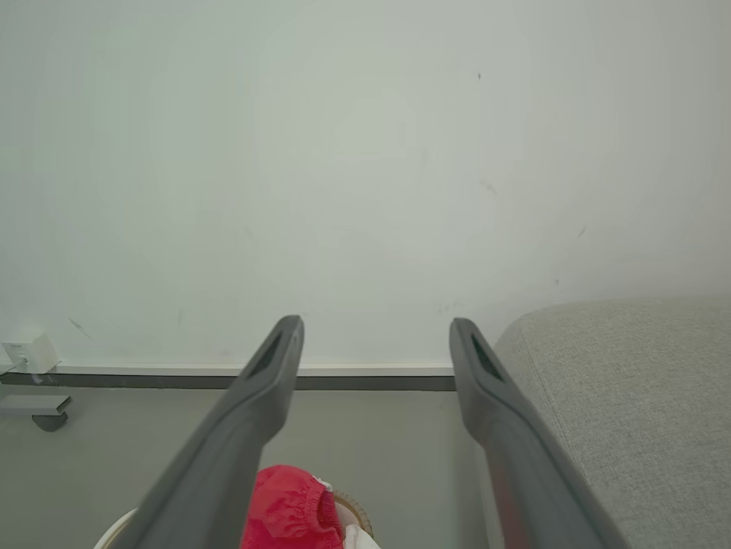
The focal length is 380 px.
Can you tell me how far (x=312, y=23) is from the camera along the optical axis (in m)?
0.561

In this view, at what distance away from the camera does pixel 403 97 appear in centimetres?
58.6

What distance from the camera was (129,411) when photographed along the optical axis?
85.3 centimetres

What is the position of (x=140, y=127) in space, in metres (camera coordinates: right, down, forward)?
(-0.386, -0.251, 0.659)

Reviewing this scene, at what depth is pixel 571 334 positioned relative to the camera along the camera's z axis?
0.378 meters

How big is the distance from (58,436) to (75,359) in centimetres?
19.9

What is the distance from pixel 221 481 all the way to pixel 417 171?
2.004 ft

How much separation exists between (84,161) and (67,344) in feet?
1.585

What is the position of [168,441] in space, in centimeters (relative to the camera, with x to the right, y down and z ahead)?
(-41.2, 34.7, 75.5)

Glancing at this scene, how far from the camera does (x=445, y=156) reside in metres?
0.611

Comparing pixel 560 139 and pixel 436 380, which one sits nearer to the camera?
pixel 560 139

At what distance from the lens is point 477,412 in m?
0.079

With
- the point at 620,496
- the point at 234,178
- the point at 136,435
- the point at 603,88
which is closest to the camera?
the point at 620,496

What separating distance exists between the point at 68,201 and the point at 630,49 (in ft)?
3.265

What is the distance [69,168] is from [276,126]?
1.368 feet

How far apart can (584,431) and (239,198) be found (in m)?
0.632

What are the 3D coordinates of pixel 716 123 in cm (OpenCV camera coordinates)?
(52.8, -22.9, 53.0)

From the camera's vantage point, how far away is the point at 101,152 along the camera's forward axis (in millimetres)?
687

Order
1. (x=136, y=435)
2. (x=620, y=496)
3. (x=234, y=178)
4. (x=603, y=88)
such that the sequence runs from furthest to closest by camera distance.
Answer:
(x=136, y=435) > (x=234, y=178) > (x=603, y=88) > (x=620, y=496)

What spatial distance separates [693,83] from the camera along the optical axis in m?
0.516

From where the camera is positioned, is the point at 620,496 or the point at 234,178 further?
the point at 234,178

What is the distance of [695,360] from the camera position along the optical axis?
0.294 meters

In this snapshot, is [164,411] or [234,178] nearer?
[234,178]
